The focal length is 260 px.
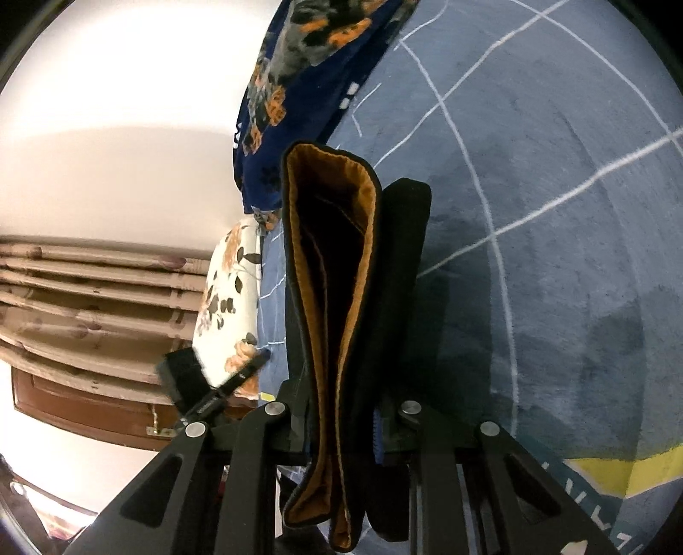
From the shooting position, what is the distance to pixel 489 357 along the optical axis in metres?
0.12

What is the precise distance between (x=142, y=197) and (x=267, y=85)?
2.322 ft

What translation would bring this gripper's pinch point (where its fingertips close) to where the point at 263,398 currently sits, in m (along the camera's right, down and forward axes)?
(-0.192, 0.236, 0.467)

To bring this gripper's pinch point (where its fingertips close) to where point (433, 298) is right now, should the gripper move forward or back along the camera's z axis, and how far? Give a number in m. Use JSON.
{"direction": "forward", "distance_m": 0.035}

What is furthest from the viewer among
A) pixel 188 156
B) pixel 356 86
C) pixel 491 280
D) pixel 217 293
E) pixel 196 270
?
pixel 196 270

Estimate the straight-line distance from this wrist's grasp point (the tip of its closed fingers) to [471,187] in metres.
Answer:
0.13

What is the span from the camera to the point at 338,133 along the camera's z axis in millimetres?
338

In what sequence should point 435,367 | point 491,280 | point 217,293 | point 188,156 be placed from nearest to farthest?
point 491,280 → point 435,367 → point 188,156 → point 217,293

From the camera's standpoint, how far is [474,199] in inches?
5.39

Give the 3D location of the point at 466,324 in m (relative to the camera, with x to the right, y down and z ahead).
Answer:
(0.073, 0.020, 0.138)

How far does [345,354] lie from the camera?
0.286 ft

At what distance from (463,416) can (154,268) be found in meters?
1.32

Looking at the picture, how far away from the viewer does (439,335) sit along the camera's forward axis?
0.16 metres

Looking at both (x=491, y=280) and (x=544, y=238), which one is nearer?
(x=544, y=238)

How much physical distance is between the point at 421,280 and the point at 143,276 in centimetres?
125.3

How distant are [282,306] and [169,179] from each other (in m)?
0.61

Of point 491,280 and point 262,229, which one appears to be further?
point 262,229

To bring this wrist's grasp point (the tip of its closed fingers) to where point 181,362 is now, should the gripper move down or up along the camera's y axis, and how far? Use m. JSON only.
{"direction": "down", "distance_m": 0.067}

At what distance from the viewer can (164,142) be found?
0.53 metres

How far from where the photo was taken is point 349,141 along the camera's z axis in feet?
0.99

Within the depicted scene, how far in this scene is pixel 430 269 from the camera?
0.17m

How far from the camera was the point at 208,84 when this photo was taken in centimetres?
39.8

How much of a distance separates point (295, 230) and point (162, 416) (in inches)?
54.31

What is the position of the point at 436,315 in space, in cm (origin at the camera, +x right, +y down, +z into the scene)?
(6.2, 1.7, 16.0)

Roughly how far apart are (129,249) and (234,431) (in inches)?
55.30

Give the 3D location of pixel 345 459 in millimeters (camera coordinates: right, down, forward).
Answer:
(2, 60, 79)

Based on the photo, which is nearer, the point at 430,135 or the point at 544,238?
the point at 544,238
